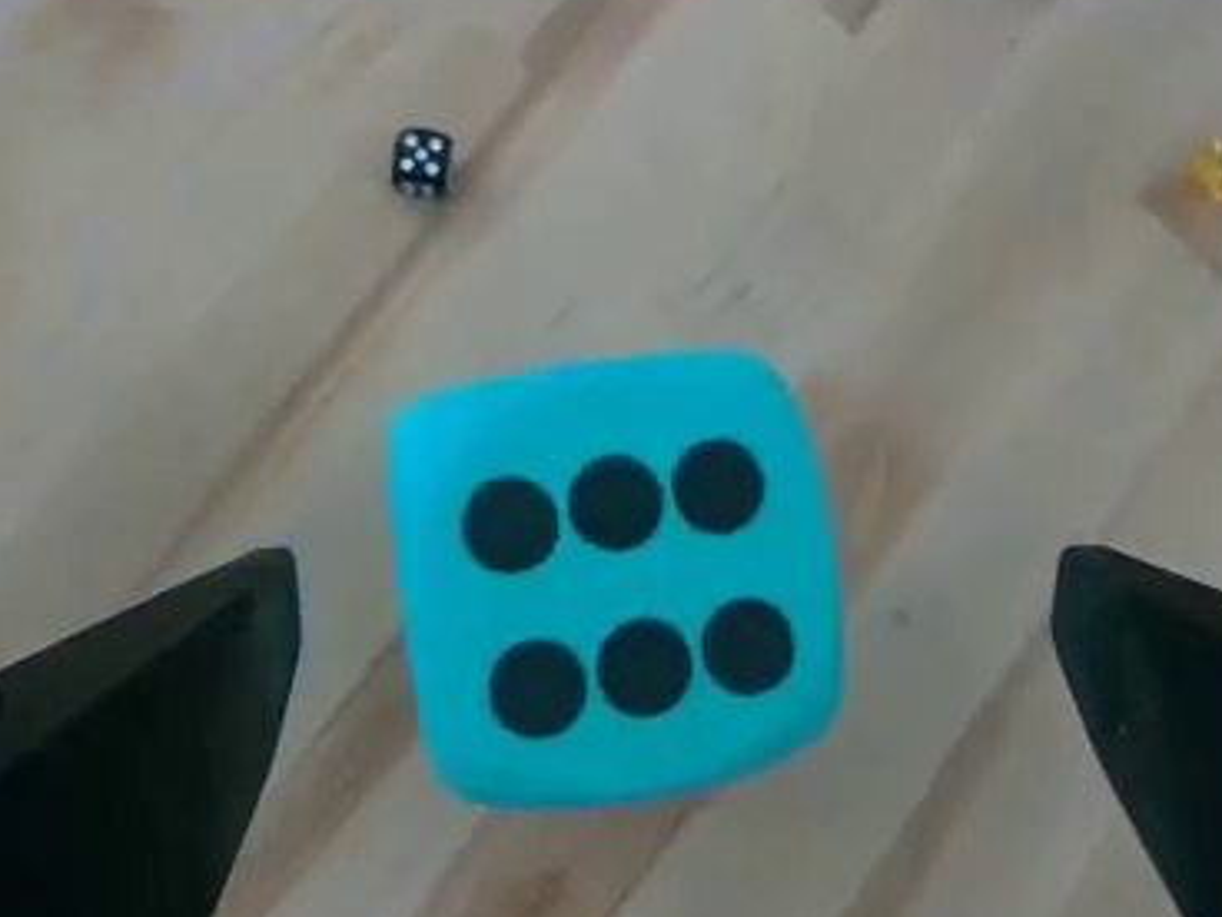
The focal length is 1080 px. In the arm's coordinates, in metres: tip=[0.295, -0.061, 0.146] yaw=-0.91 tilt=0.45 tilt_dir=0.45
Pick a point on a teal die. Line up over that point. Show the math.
Teal die: pixel (612, 503)
Spot straight below the gripper: (599, 547)
Error right in the image ≈ 0.003 m
Error up in the image ≈ 0.008 m
Image right, in the arm's axes = (cos(yaw), sin(yaw)) = (cos(-0.91), sin(-0.91)) = (0.614, -0.790)
Image up, in the arm's axes = (-sin(yaw), cos(yaw)) = (0.790, 0.614)
Move = error right · image right + error up · image up = 0.003 · (0.614, -0.790) + 0.008 · (0.790, 0.614) = (0.008, 0.003) m
Goal = tip + move = (0.295, -0.061) + (0.008, 0.003) = (0.303, -0.058) m
Length of the move = √(0.008² + 0.003²) = 0.009 m
Already lined up (within 0.02 m)? 0.009 < 0.02, so yes
